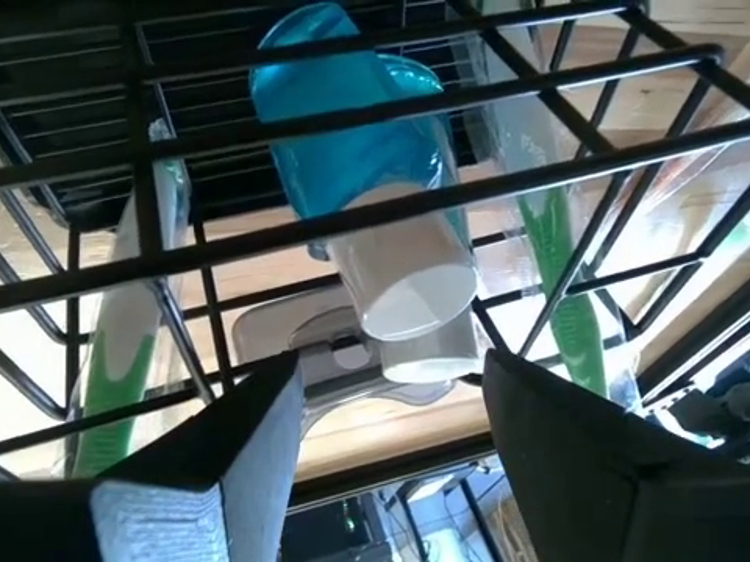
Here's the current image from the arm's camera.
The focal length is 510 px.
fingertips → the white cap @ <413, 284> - 0.031 m
